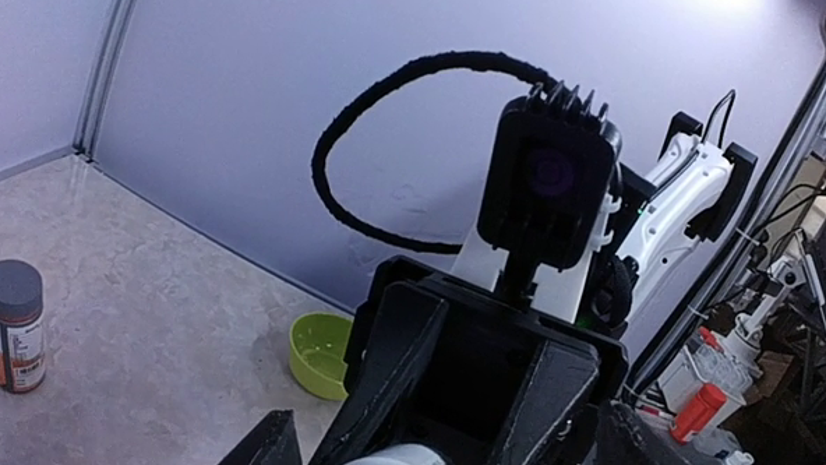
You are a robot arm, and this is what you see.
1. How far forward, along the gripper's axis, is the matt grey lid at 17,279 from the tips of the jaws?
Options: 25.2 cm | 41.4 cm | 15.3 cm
15.3 cm
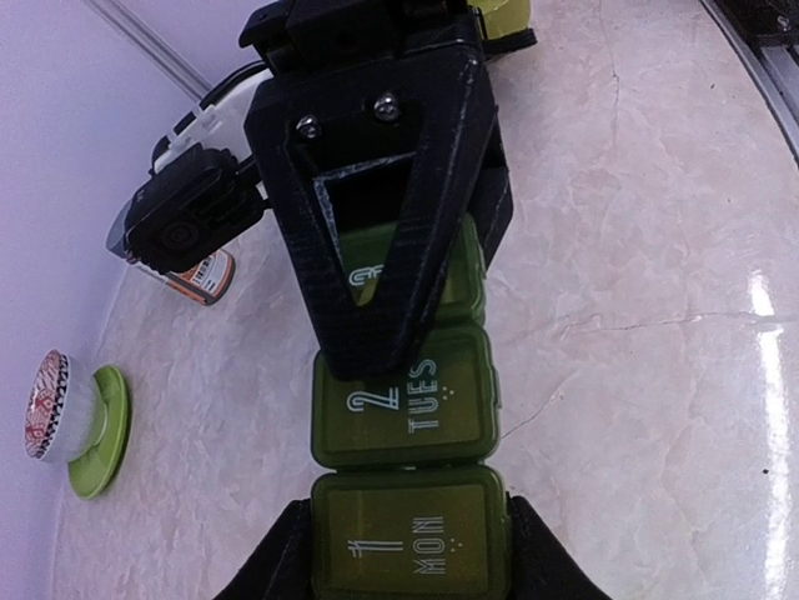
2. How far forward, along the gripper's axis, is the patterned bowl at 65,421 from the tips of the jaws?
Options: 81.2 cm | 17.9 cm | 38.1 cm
17.9 cm
